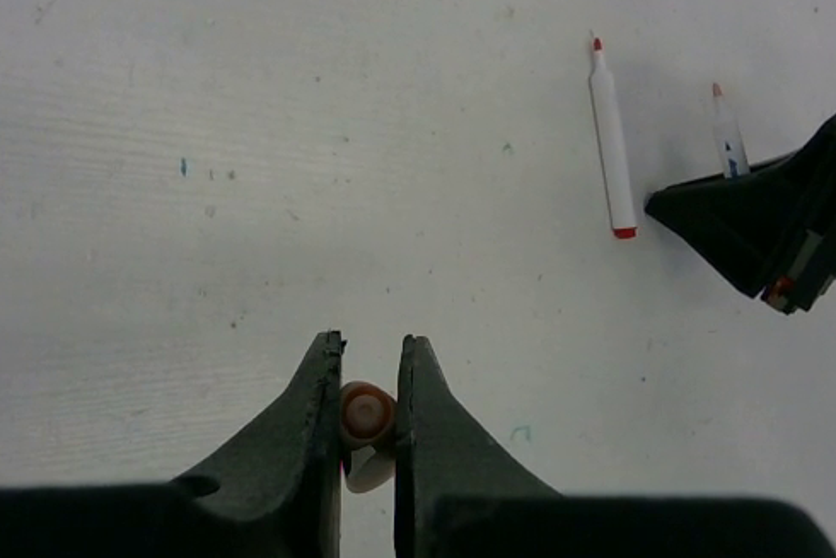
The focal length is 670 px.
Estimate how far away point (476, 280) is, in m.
0.327
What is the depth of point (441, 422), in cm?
9.3
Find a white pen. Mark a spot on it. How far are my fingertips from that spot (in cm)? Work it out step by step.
Where the fingertips would meet: pixel (388, 342), depth: about 14.8 cm
White pen: pixel (603, 82), depth: about 36.5 cm
Forward = object depth - fingertip depth = 36.5 - 14.8 = 21.7 cm
Right of the fingertips: about 10.6 cm
Down from the fingertips: about -10.6 cm
Total distance = sqrt(forward^2 + right^2 + down^2) = sqrt(21.7^2 + 10.6^2 + (-10.6)^2) = 26.4 cm
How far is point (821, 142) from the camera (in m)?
0.293
